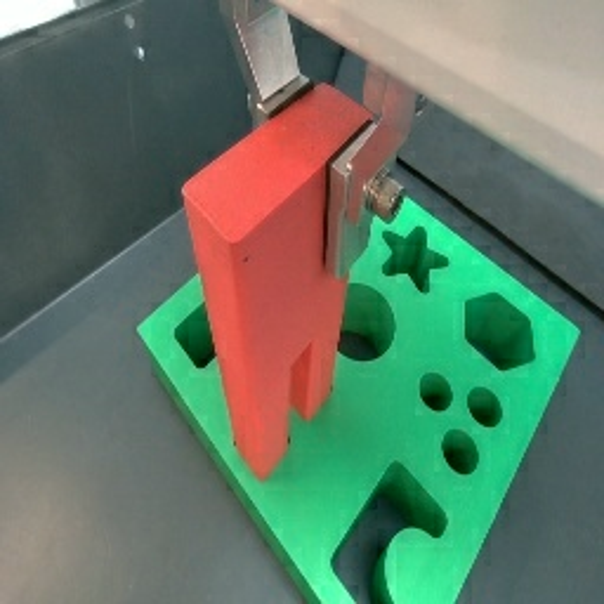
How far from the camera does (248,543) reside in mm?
246

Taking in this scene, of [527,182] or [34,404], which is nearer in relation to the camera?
[34,404]

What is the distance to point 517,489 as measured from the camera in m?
0.264

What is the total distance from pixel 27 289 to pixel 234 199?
0.305 m

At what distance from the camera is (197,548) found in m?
0.244

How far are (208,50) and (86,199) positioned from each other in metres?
0.159

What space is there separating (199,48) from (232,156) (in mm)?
292

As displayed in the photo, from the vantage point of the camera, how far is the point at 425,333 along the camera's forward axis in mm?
266

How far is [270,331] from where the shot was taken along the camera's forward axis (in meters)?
0.137

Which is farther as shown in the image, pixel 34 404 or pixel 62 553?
pixel 34 404

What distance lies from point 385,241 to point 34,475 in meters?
0.305

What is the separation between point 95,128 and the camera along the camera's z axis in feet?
1.034

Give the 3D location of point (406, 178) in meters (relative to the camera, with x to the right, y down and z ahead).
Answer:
(0.129, -0.107, 0.424)

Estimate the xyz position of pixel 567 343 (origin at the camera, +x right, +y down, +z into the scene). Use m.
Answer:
(0.197, 0.023, 0.264)

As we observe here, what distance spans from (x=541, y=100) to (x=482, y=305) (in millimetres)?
252

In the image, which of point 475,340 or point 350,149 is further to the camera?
point 475,340

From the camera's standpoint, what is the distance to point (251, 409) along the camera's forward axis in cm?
15.9

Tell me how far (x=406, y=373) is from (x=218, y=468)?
145mm

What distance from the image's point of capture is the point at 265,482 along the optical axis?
0.216 meters

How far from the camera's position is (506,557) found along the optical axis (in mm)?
243

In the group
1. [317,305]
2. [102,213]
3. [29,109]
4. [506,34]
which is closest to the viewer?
[506,34]

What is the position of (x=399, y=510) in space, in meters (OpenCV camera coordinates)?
(0.071, 0.107, 0.250)

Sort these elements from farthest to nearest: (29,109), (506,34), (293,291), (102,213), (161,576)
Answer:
(102,213) → (29,109) → (161,576) → (293,291) → (506,34)
